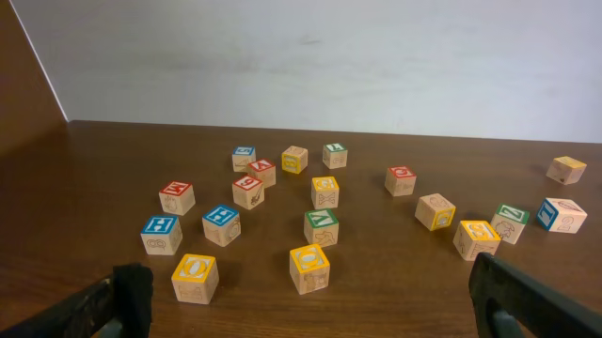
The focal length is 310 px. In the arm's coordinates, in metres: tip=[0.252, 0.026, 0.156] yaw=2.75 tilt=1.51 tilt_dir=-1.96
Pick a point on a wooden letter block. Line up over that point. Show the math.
Wooden letter block: at (475, 238)
Spot straight below the gripper: below the image
Gap right in the image ≈ 0.184 m
Gap up in the image ≈ 0.171 m
Image right, in the arm's axes = (cos(yaw), sin(yaw)) = (cos(2.75), sin(2.75)) = (-0.924, 0.382)
Image up, in the arm's axes = (-sin(yaw), cos(yaw)) = (-0.382, -0.924)
Move = gap right × image right + gap up × image up = 0.184 × (-0.924, 0.382) + 0.171 × (-0.382, -0.924) = (-0.235, -0.088) m
New position = tip + move = (0.252, 0.026) + (-0.235, -0.088) = (0.017, -0.062) m
Length of the move = √((-0.235)² + (-0.088)²) = 0.251 m
Lined up before moving (within 0.02 m)? 0.251 ≥ 0.02, so no
